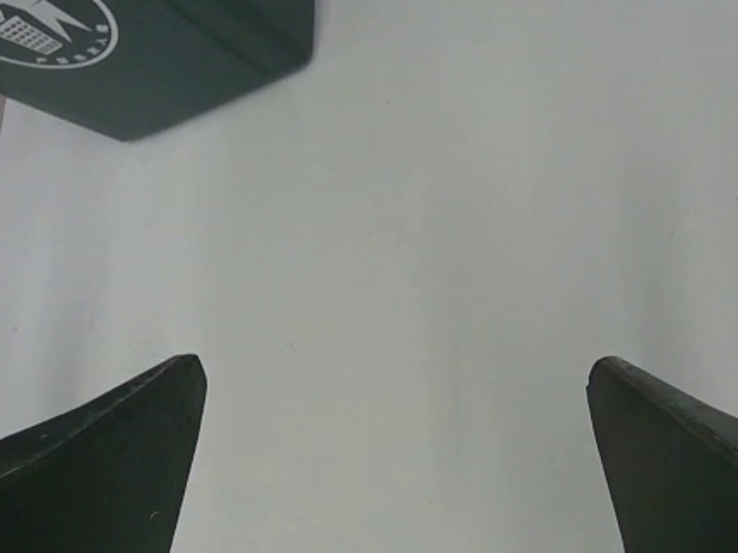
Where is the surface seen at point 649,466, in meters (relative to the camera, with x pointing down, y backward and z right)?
(0.033, -0.111, 0.048)

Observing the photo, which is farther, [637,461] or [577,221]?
[577,221]

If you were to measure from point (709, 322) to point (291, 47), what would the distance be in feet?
1.31

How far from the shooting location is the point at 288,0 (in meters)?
0.58

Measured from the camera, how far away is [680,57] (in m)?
0.42

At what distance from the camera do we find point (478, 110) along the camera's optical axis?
491mm

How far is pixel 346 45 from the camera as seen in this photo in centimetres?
58.4

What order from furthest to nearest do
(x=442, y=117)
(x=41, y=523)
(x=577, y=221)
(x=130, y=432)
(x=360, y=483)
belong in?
(x=442, y=117) > (x=360, y=483) > (x=577, y=221) > (x=130, y=432) > (x=41, y=523)

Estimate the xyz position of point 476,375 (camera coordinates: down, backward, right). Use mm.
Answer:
(66, -441, 72)

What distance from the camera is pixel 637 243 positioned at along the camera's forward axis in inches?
15.86

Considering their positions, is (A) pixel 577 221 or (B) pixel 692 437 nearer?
(B) pixel 692 437

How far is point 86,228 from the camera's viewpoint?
739 millimetres

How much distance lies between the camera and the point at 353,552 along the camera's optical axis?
46.1cm

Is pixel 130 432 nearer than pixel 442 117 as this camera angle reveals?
Yes

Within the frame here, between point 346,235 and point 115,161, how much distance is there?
341 millimetres

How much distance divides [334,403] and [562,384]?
17.4 centimetres

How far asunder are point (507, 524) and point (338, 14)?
446mm

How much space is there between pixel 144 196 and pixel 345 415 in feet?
1.13

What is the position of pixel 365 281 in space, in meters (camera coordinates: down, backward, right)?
(0.004, -0.512, -0.002)

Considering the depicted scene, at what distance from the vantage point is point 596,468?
0.38m

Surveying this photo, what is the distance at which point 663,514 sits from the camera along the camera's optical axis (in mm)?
105

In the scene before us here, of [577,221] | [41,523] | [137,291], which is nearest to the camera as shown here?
[41,523]

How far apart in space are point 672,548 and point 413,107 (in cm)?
46.0
